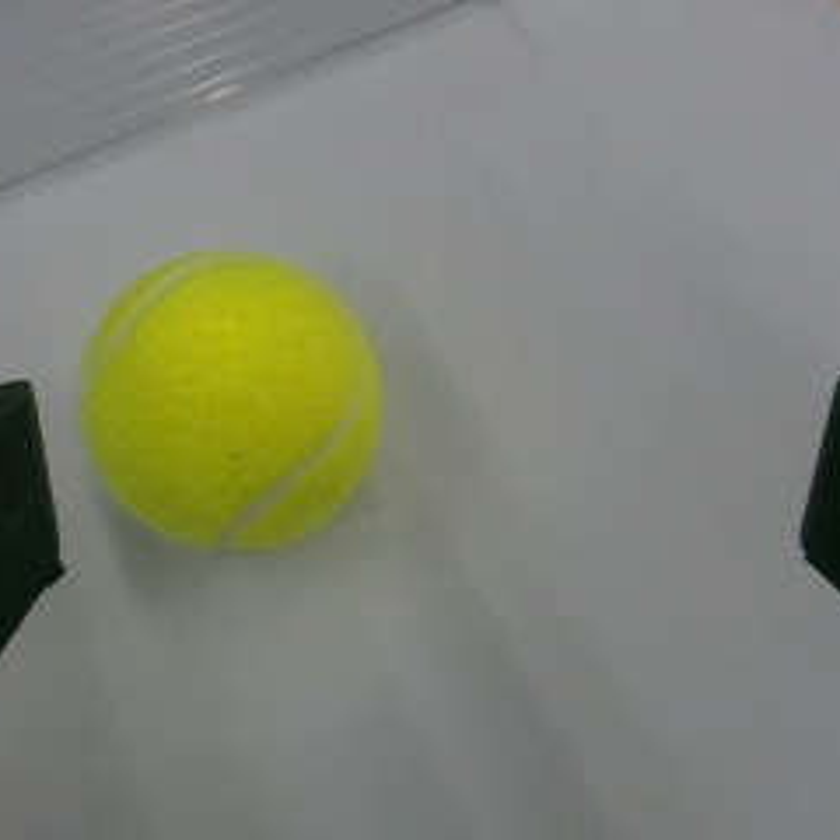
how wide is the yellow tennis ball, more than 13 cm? No
